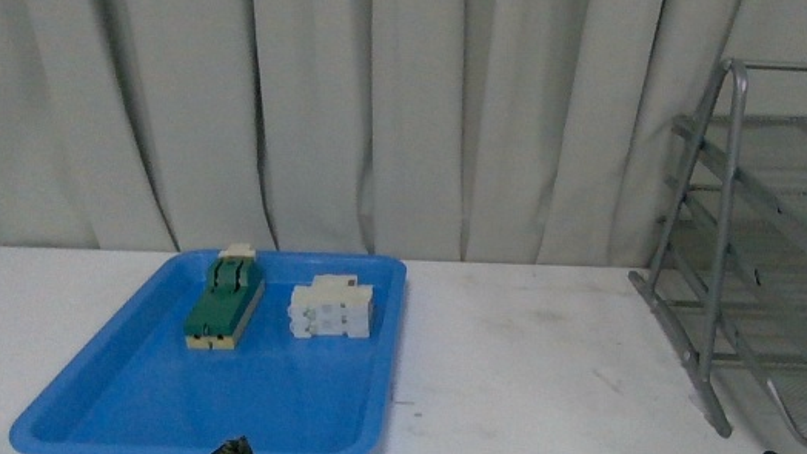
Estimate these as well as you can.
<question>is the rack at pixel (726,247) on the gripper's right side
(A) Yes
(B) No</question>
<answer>(A)</answer>
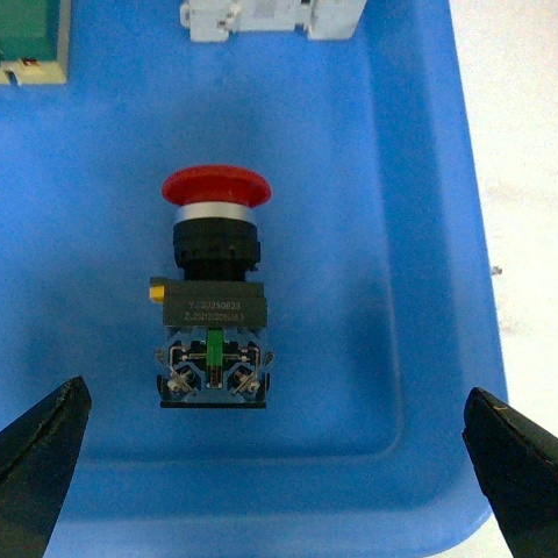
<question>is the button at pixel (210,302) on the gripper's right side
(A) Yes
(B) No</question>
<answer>(B)</answer>
